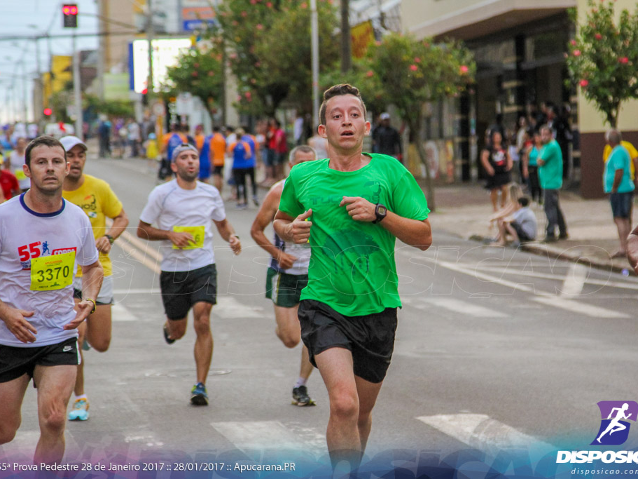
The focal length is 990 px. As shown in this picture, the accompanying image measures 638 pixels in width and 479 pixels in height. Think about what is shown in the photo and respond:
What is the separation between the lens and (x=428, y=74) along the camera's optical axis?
2317 centimetres

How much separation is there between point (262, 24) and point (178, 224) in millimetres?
30742

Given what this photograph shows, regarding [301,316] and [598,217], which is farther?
[598,217]

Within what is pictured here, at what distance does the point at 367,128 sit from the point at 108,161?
46.1 metres

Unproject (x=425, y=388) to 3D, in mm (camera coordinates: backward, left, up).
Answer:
(-8059, -867, -1209)

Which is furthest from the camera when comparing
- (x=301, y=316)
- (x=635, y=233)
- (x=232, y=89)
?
(x=232, y=89)

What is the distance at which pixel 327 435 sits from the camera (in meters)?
4.68

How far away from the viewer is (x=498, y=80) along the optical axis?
31.4m

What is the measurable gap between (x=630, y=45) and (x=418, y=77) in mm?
5250

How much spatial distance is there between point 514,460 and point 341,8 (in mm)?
20943

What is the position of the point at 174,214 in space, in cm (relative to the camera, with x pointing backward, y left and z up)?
(-826, 120, 21)

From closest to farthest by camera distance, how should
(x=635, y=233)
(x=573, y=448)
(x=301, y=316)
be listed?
(x=635, y=233) → (x=301, y=316) → (x=573, y=448)

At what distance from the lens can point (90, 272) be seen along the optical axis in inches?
226

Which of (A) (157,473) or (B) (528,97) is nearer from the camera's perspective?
(A) (157,473)

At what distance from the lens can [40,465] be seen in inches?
203

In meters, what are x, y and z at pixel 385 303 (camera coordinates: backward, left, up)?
(-4.92, -0.33, -0.32)

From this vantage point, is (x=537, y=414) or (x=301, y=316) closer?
(x=301, y=316)

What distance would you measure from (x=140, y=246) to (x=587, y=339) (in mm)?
11046

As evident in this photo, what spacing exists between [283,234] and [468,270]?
35.9 ft

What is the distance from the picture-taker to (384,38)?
23.2 metres

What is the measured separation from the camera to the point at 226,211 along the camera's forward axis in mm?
24753

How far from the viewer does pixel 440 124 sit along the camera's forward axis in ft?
119

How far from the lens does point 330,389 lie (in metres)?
4.69
